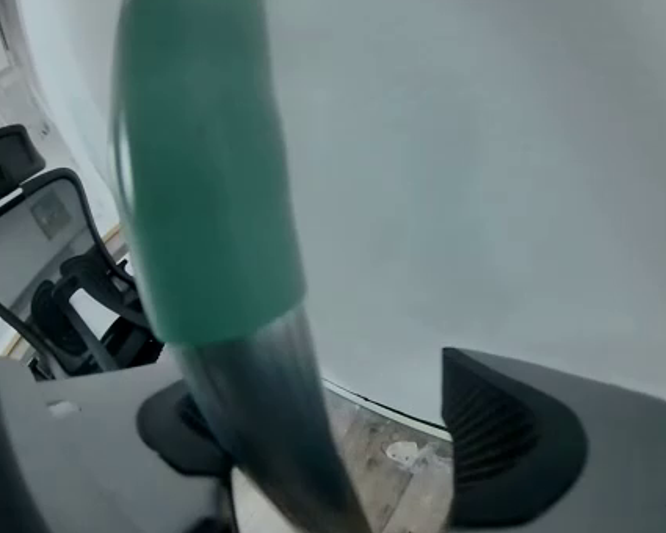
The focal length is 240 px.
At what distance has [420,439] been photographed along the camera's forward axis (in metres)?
0.44

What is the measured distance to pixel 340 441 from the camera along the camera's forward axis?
21.38 inches

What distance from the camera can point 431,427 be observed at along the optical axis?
38.0cm

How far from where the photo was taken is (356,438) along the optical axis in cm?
52.7

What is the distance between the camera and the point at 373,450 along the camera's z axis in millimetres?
483

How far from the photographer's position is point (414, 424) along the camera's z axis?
0.41 meters

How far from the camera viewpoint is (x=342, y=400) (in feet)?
2.03

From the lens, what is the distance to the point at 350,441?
530 mm
